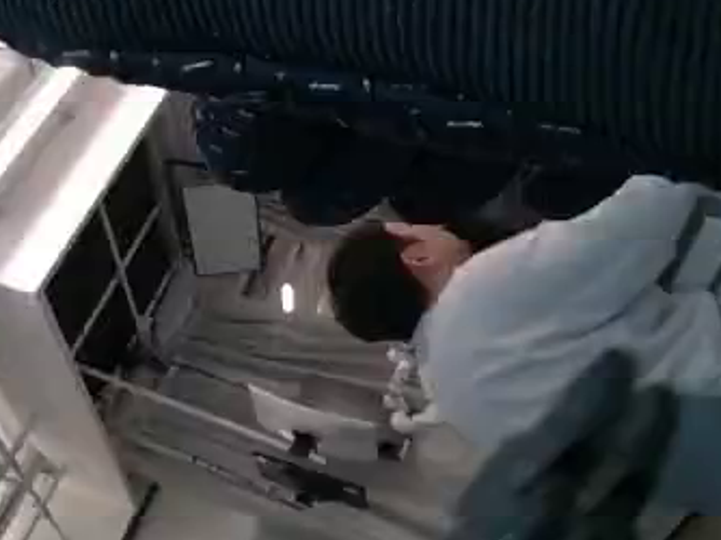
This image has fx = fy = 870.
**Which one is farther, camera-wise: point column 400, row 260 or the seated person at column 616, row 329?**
The farther one is point column 400, row 260.

